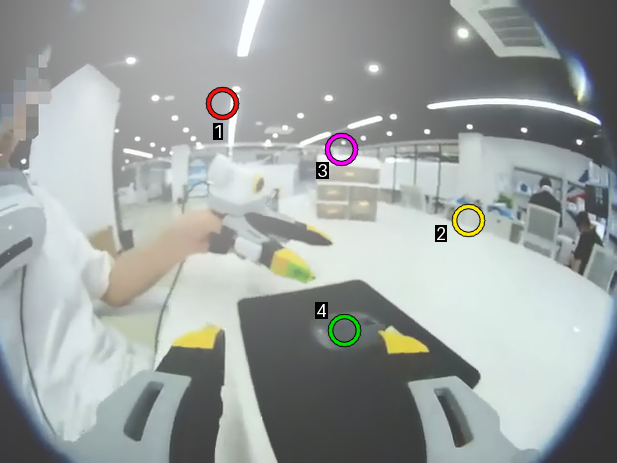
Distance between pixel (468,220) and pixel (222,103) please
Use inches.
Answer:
243
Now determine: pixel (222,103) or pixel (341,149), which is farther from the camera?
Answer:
pixel (341,149)
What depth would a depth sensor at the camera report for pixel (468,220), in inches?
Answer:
138
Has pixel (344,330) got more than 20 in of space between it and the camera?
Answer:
Nope
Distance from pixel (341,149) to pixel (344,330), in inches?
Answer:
258
